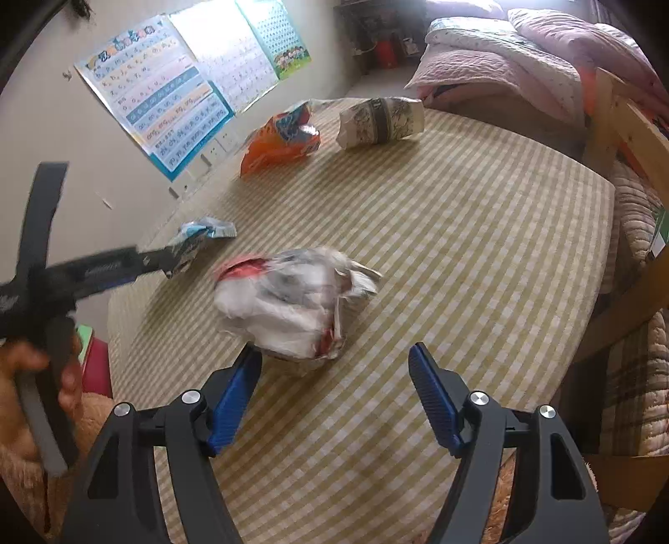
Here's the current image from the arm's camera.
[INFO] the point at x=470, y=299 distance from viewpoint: 14cm
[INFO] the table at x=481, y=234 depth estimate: 15cm
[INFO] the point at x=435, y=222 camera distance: 17cm
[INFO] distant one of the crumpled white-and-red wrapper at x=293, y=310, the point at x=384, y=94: the point at x=384, y=94
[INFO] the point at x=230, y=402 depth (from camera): 8cm
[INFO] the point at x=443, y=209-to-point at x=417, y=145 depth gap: 5cm
